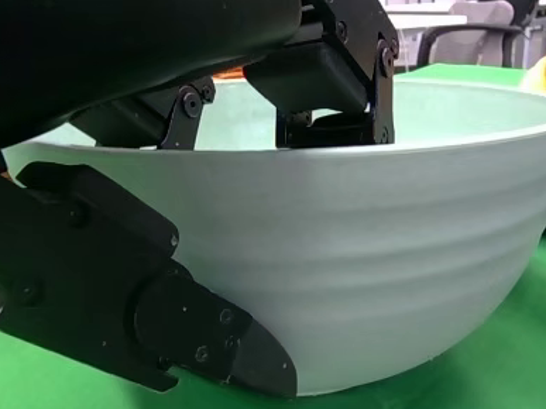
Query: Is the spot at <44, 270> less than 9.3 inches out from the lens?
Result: yes
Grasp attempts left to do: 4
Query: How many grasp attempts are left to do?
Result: There are 4 grasp attempts left to do.
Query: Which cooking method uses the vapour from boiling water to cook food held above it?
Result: Steaming
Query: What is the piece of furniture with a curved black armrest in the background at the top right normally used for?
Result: It is normally used for sitting on.
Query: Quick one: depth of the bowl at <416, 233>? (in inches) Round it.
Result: 6 inches
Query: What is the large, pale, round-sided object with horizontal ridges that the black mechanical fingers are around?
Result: Bowl
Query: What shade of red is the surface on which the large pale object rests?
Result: Green
